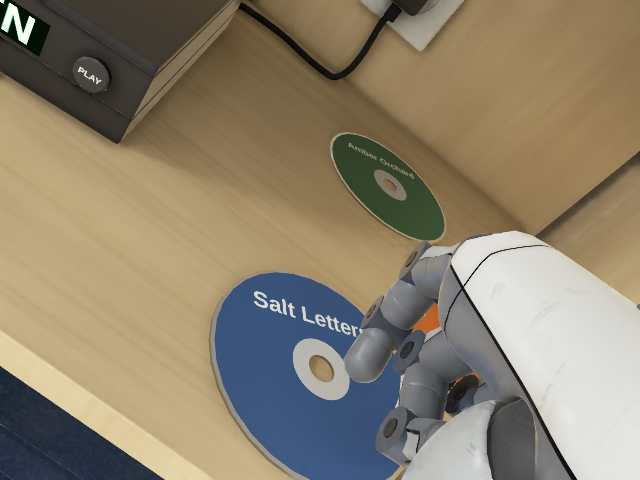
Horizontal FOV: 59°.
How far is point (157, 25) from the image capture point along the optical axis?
294 millimetres

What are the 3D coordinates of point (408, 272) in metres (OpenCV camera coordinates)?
(0.029, 0.010, 0.183)

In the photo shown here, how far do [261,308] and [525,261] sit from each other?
177 mm

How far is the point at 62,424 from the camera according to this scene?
44.8 centimetres

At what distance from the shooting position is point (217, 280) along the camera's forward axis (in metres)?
0.275

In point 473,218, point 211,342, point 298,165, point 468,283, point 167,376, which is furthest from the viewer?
point 473,218

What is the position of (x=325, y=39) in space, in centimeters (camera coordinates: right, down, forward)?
(0.5, -19.3, 54.5)

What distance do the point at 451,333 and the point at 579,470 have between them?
0.049 meters

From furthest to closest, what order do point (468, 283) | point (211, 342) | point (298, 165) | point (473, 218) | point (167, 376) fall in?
point (473, 218) > point (298, 165) > point (211, 342) > point (167, 376) > point (468, 283)

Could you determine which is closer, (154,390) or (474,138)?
(154,390)

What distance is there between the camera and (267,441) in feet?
0.755

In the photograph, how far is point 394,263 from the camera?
0.386 meters

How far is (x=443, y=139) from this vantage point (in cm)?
56.3

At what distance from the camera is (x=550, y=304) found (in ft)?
0.335

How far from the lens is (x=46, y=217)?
24.0cm

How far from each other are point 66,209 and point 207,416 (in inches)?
4.32

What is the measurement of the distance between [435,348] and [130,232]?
0.157 m

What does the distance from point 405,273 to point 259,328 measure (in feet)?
0.349

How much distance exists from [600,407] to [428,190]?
16.91 inches

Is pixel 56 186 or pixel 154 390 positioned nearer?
pixel 154 390

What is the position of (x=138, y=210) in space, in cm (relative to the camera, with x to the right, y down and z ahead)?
(-8.8, -1.4, 27.4)

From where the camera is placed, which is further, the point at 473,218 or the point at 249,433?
the point at 473,218

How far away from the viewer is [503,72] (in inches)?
20.39
